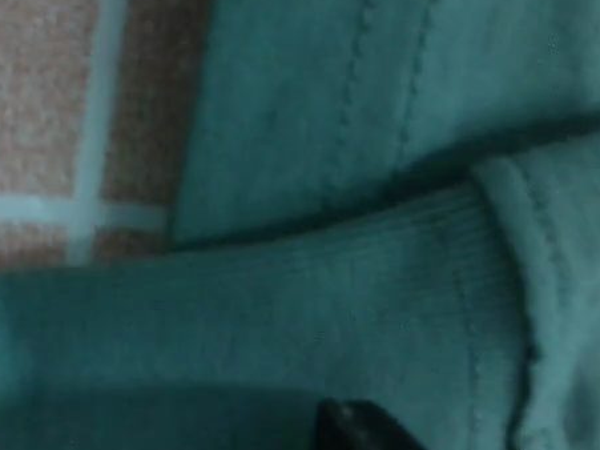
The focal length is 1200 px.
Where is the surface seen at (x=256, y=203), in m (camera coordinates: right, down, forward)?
(-0.004, -0.002, 0.121)

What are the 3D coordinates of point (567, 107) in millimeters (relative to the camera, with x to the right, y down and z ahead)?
(26, -12, 127)

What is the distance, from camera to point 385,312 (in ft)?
0.405

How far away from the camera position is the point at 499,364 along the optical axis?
0.127m

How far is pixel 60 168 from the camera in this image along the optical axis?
0.117 metres

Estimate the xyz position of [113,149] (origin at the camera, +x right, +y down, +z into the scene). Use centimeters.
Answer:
(-1.8, -0.7, 11.8)

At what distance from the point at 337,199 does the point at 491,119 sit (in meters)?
0.017

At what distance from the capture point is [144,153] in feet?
0.391

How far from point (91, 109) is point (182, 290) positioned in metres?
0.020

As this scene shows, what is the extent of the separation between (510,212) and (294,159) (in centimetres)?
2.1

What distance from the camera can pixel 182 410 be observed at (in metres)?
0.122

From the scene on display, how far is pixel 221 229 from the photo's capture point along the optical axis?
4.75 inches

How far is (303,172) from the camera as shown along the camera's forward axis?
0.121 metres

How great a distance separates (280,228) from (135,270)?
0.015m

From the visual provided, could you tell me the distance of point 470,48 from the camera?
0.399 feet

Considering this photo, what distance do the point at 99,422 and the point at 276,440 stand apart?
18 millimetres

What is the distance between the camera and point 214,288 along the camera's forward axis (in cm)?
11.9
